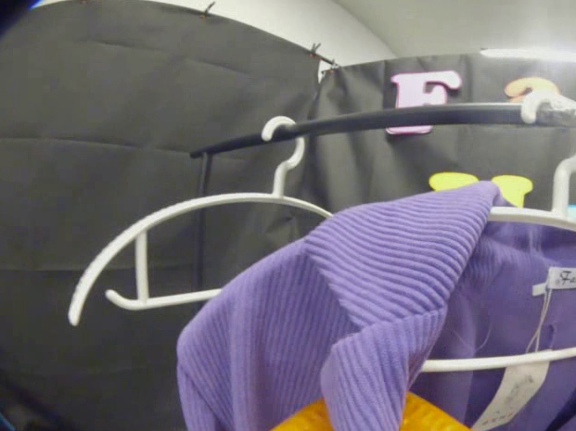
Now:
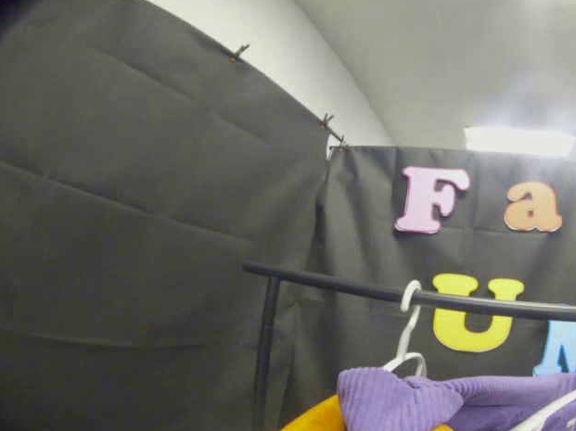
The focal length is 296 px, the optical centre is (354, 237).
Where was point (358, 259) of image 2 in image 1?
[351, 165]
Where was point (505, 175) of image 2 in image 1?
[501, 75]
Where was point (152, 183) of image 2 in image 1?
[138, 123]
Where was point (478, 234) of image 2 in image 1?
[475, 131]
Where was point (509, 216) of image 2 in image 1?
hidden
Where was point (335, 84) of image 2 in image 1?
[327, 17]
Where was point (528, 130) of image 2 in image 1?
[544, 46]
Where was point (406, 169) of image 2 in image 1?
[394, 77]
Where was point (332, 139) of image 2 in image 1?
[323, 64]
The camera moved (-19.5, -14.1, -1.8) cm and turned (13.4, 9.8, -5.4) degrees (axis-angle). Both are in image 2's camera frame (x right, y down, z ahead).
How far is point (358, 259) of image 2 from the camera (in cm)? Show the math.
Same point in image 1: (351, 165)
Lens distortion: too large to triangulate
Estimated depth ≈ 113.8 cm
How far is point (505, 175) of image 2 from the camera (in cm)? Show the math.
Same point in image 1: (501, 75)
Lens distortion: too large to triangulate
Estimated depth ≈ 108.9 cm
